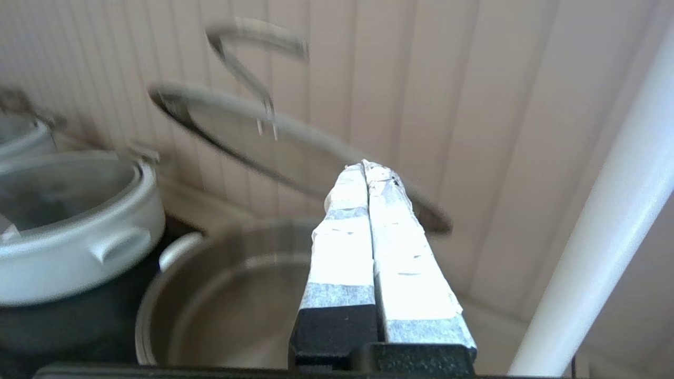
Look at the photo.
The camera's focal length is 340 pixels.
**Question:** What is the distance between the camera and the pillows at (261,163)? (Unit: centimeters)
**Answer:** I can't spot any pillows.

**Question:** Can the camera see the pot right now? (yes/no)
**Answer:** yes

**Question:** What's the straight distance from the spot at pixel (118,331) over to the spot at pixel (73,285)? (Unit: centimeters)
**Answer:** About 12.2 centimetres.

